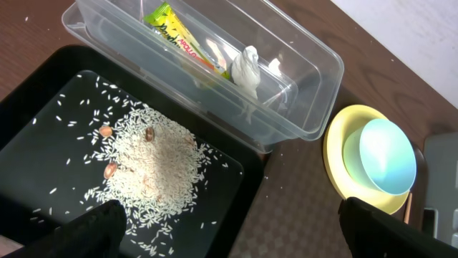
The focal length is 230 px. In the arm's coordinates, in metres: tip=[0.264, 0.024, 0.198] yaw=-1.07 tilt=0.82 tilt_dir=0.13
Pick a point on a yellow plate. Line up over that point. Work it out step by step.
Yellow plate: pixel (353, 117)
Where the gripper would land: (168, 205)
Gap right in the image ≈ 0.315 m
Gap up in the image ≈ 0.156 m
Image right, in the arm's axes = (cos(yaw), sin(yaw)) = (cos(-1.07), sin(-1.07)) = (0.480, -0.877)
Image up, in the arm's axes = (-sin(yaw), cos(yaw)) = (0.877, 0.480)
Move = gap right · image right + gap up · image up = 0.315 · (0.480, -0.877) + 0.156 · (0.877, 0.480) = (0.288, -0.201) m
Target = tip + move = (0.264, 0.024) + (0.288, -0.201) = (0.552, -0.177) m
Length of the move = √(0.288² + (-0.201)²) = 0.351 m
Lined up to begin with (within 0.02 m)? 0.351 ≥ 0.02, so no
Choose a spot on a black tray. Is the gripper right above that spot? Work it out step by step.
Black tray: pixel (36, 153)
Where the gripper would land: (168, 205)
Gap right in the image ≈ -0.147 m
Gap up in the image ≈ 0.053 m
Image right, in the arm's axes = (cos(yaw), sin(yaw)) = (cos(-1.07), sin(-1.07)) = (0.480, -0.877)
Image up, in the arm's axes = (-sin(yaw), cos(yaw)) = (0.877, 0.480)
Move = gap right · image right + gap up · image up = -0.147 · (0.480, -0.877) + 0.053 · (0.877, 0.480) = (-0.024, 0.154) m
Target = tip + move = (0.264, 0.024) + (-0.024, 0.154) = (0.240, 0.178) m
Length of the move = √((-0.024)² + 0.154²) = 0.156 m
Lined up (within 0.02 m)? 0.156 ≥ 0.02, so no
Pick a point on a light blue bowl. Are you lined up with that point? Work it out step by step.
Light blue bowl: pixel (379, 156)
Where the gripper would land: (168, 205)
Gap right in the image ≈ 0.351 m
Gap up in the image ≈ 0.084 m
Image right, in the arm's axes = (cos(yaw), sin(yaw)) = (cos(-1.07), sin(-1.07)) = (0.480, -0.877)
Image up, in the arm's axes = (-sin(yaw), cos(yaw)) = (0.877, 0.480)
Move = gap right · image right + gap up · image up = 0.351 · (0.480, -0.877) + 0.084 · (0.877, 0.480) = (0.242, -0.268) m
Target = tip + move = (0.264, 0.024) + (0.242, -0.268) = (0.506, -0.244) m
Length of the move = √(0.242² + (-0.268)²) = 0.361 m
Lined up (within 0.02 m)? 0.361 ≥ 0.02, so no
